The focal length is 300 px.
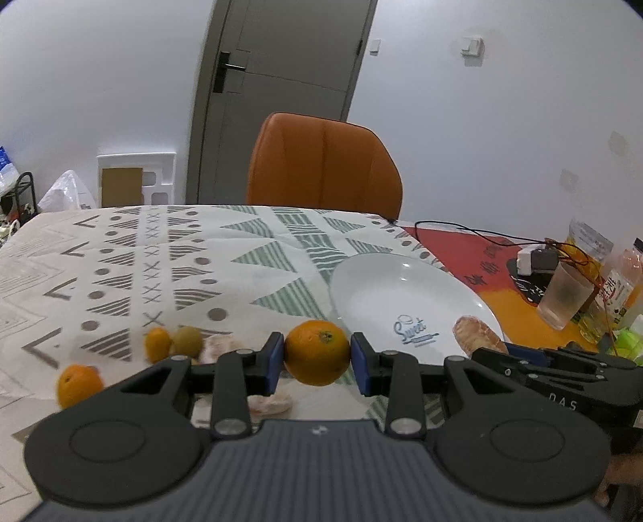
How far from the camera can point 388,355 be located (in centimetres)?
10.4

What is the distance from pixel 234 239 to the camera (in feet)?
1.295

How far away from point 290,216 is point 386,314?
257mm

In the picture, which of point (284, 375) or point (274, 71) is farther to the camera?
point (274, 71)

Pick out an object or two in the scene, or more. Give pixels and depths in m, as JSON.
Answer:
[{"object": "plastic cup", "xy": [564, 297], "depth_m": 0.381}, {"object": "orange chair", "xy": [325, 165], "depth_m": 0.805}, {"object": "white plate", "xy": [373, 285], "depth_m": 0.353}, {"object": "green fruit", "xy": [187, 340], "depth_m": 0.218}]

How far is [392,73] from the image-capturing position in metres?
1.243

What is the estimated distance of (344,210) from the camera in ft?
2.828

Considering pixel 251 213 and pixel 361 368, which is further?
pixel 251 213

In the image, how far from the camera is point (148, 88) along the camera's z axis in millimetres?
1142

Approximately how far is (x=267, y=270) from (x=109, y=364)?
0.688 feet

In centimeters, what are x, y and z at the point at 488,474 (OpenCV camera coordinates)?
(3.2, 3.9, 4.0)

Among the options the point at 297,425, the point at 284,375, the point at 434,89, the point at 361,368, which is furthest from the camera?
the point at 434,89

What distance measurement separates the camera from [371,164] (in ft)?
2.745

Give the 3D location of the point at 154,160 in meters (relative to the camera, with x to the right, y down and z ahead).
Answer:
(-0.879, -0.576, 1.349)

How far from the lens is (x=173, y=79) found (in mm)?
1172

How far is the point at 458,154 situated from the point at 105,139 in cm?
168.8

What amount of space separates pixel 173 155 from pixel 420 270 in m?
1.489

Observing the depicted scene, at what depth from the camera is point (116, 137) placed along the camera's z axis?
3.947 ft
